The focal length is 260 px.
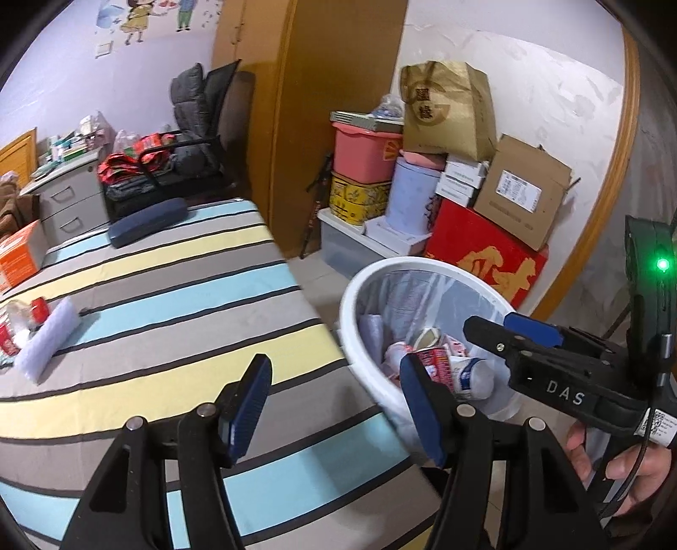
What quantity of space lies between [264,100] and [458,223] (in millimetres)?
761

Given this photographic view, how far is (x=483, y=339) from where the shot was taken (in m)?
0.146

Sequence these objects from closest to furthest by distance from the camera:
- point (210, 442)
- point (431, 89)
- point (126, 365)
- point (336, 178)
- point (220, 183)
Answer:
point (210, 442), point (126, 365), point (431, 89), point (220, 183), point (336, 178)

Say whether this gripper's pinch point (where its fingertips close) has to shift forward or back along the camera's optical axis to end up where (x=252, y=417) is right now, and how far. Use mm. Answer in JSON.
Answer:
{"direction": "back", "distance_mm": 47}

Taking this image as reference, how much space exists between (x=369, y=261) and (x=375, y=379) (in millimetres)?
787

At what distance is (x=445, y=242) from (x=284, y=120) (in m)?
0.673

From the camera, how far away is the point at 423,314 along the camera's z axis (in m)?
0.377

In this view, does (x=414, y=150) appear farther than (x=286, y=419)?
Yes

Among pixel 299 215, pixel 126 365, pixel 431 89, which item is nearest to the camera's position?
pixel 126 365

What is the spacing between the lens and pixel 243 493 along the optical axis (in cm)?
12.6

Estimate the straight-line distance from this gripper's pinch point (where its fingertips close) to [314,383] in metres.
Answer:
0.083

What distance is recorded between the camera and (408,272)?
34.5 cm

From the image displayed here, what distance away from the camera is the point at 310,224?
3.535 feet

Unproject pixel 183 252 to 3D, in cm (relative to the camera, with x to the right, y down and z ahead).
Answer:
(-20.0, -5.1, 30.2)

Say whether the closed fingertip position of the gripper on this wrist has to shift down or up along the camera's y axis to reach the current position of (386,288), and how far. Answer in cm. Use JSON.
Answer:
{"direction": "up", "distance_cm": 3.9}

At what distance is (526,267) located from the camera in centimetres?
62.4

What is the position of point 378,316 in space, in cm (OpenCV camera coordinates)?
(5.3, 3.1, 31.5)

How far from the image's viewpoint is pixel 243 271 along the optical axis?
0.955 ft

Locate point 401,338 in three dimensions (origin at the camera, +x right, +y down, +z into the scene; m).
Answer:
(0.104, 0.072, 0.389)

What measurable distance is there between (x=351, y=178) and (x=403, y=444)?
2.927 ft

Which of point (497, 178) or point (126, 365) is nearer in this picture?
point (126, 365)

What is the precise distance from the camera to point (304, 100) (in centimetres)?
69.6

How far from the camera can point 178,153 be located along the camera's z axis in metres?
0.680

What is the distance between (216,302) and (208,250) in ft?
0.332

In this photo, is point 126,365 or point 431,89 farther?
point 431,89

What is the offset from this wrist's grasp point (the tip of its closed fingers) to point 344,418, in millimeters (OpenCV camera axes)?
(8, 62, 52)

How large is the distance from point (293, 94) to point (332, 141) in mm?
264
